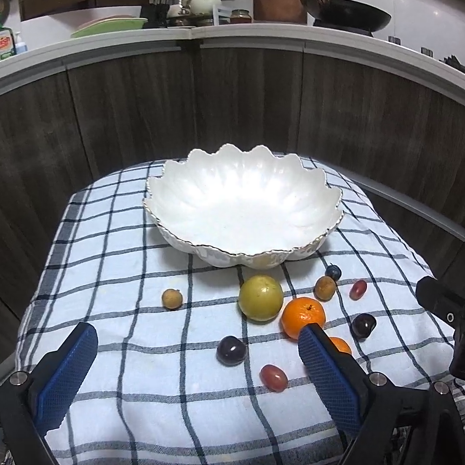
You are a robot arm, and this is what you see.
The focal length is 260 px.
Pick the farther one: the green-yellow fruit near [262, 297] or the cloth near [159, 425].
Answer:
The green-yellow fruit.
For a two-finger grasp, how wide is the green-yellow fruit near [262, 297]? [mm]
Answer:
Roughly 46 mm.
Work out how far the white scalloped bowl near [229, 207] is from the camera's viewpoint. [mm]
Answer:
Roughly 417 mm.
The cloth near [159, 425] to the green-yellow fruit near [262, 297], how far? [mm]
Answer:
Roughly 156 mm.
